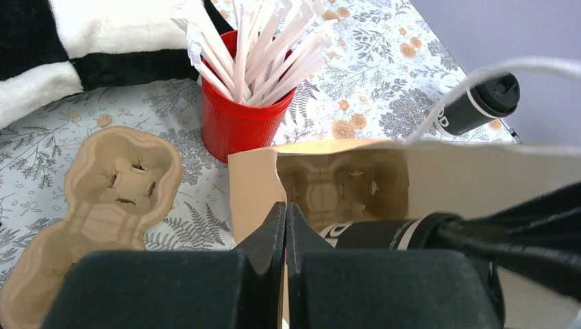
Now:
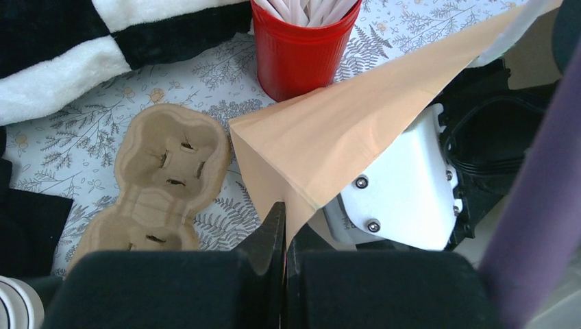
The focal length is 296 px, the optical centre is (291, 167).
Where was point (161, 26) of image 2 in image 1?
[122, 58]
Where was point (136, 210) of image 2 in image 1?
[86, 225]
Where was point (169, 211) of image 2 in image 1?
[122, 226]
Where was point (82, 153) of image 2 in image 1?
[16, 174]
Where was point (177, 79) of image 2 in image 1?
[127, 107]
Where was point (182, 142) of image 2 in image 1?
[133, 164]
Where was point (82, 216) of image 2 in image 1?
[11, 241]
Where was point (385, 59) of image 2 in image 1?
[314, 101]
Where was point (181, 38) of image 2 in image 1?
[140, 69]
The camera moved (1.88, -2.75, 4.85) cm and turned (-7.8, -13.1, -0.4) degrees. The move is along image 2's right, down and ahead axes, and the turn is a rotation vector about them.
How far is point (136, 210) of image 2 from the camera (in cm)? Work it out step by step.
Match in image 1: (86, 225)
Lens distortion: small
With the camera's turn undone = (86, 225) rotated by (7.8, 13.1, 0.4) degrees = (176, 179)
Disparity in x = 176 − 136 = 40 px
Pixels from centre = 176 − 291 = -115 px
Depth = (focal length × move right − pixels from centre × move ahead) ÷ disparity = (296 × 1.88 − (-115) × 4.85) ÷ 40 = (556.48 − (-557.75)) ÷ 40 = 1114.23 ÷ 40 = 27.9 cm
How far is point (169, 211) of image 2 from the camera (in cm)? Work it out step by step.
Match in image 1: (122, 226)
Lens distortion: small
With the camera's turn undone = (122, 226) rotated by (7.8, 13.1, 0.4) degrees = (204, 180)
Disparity in x = 204 − 169 = 35 px
Pixels from centre = 204 − 291 = -87 px
Depth = (focal length × move right − pixels from centre × move ahead) ÷ disparity = (296 × 1.88 − (-87) × 4.85) ÷ 35 = (556.48 − (-421.95)) ÷ 35 = 978.43 ÷ 35 = 28.0 cm
